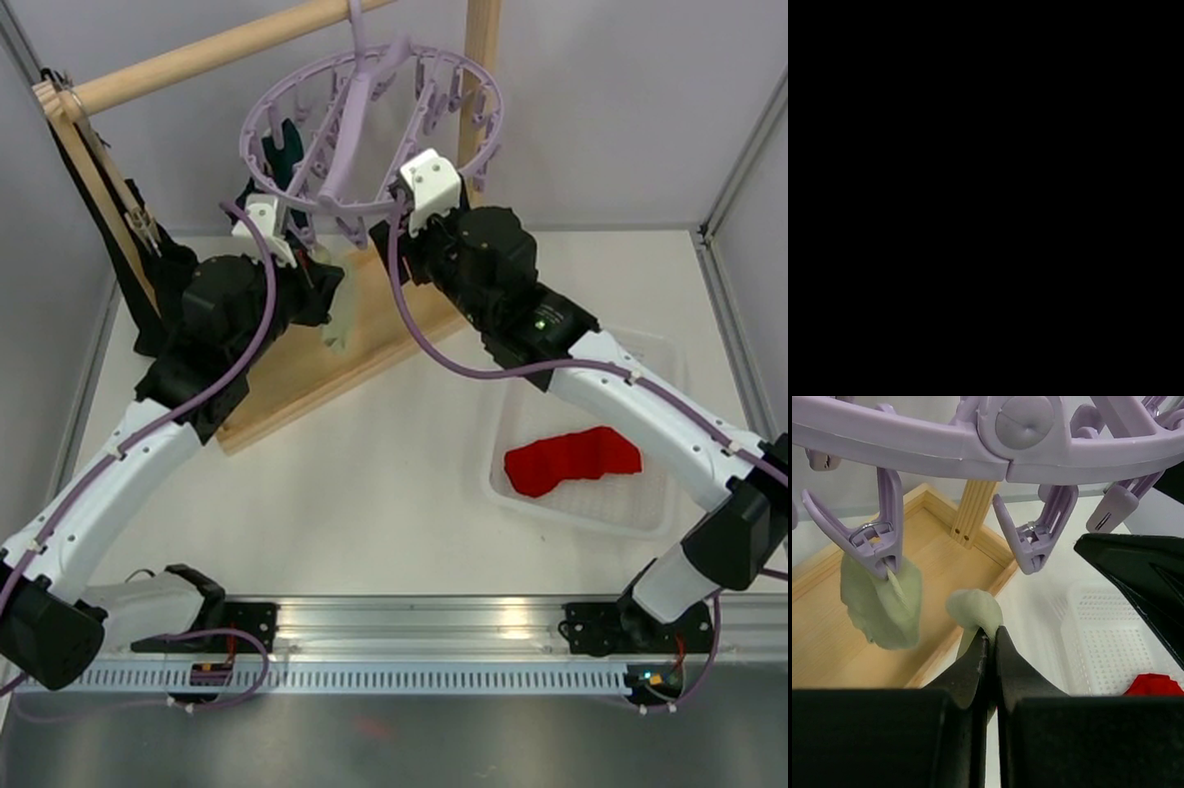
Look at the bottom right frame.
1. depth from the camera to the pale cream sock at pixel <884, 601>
About 6.1 in.
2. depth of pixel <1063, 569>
About 26.1 in.
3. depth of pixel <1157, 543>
About 4.9 in.
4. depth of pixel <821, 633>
About 17.7 in.
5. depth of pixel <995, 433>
About 3.5 in.
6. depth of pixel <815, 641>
About 17.4 in.
